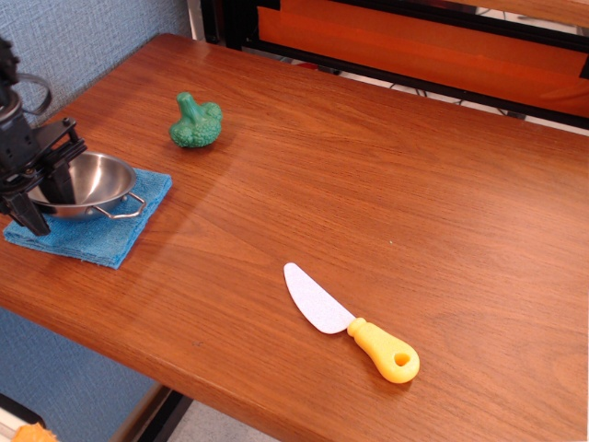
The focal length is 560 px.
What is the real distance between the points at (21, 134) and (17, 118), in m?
0.012
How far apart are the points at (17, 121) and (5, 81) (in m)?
0.028
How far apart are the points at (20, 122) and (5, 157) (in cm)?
2.6
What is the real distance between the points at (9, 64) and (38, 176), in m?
0.088
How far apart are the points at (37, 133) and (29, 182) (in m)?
0.037
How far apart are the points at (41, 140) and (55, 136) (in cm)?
1.0
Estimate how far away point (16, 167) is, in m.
0.387
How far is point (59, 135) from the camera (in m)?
0.412
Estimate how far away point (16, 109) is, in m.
0.362
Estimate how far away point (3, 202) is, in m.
0.397
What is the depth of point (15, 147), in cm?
38.1
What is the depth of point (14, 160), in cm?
38.4
